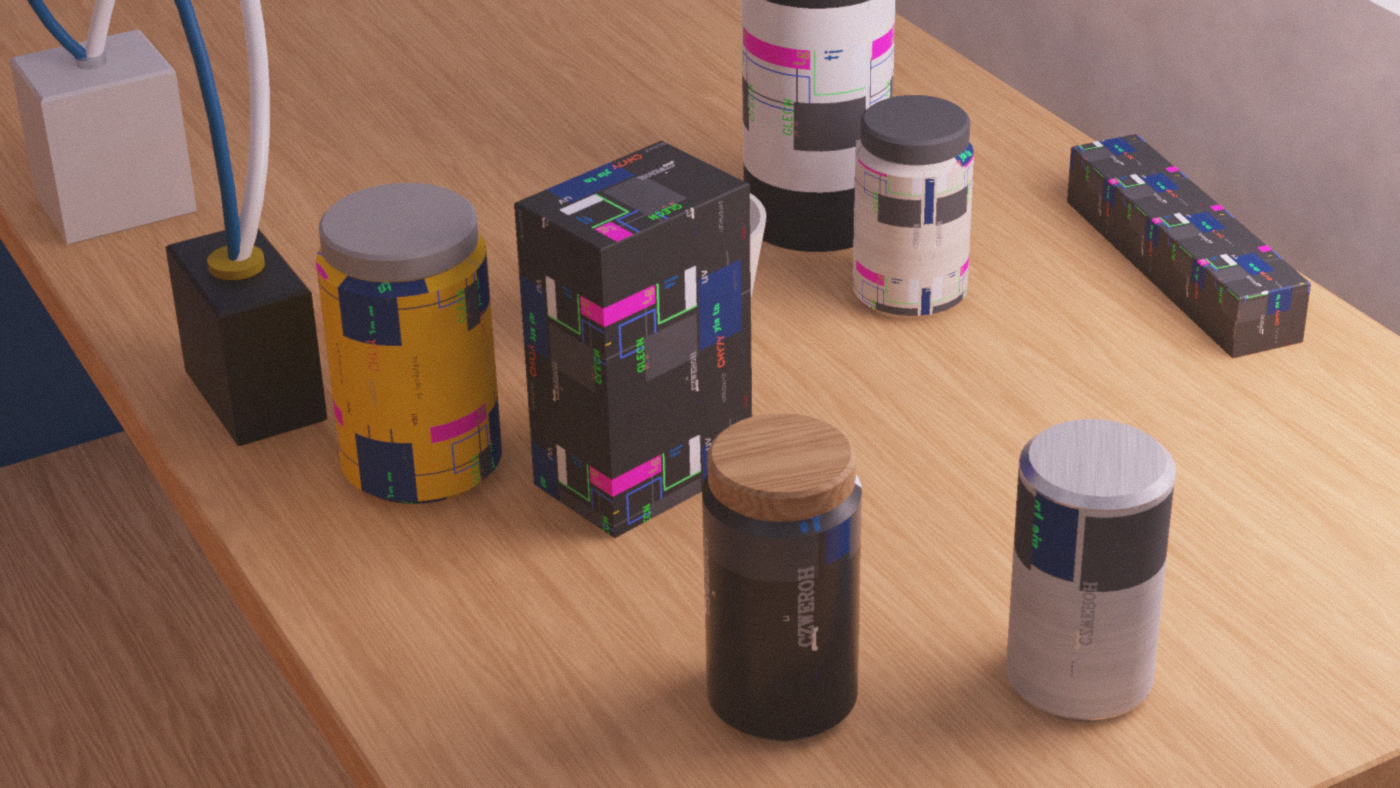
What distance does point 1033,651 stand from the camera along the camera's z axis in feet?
3.465

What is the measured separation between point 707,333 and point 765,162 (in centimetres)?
25.7

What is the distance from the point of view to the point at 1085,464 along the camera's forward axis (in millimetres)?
1021

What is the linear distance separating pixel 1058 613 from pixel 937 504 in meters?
0.180

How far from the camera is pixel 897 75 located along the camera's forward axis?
5.321 feet

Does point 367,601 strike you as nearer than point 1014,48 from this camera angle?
Yes

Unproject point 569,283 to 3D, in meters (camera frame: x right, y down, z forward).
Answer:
(-0.061, -0.052, 1.130)

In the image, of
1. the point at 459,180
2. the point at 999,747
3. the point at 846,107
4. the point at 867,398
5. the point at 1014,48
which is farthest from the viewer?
the point at 1014,48

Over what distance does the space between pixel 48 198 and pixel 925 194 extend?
0.538 m

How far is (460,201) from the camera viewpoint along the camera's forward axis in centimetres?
118.1

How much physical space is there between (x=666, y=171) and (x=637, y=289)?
69 mm

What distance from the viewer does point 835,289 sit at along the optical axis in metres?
1.387

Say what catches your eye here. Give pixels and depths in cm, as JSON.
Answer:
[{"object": "jar", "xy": [912, 206], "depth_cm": 131.1}]

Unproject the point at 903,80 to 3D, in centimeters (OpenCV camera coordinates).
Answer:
(13.6, -21.0, 161.5)

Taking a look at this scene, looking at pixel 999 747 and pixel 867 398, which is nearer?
pixel 999 747

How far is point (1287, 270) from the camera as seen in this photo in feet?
4.322

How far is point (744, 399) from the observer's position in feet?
3.981

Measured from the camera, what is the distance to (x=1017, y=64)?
1718 mm
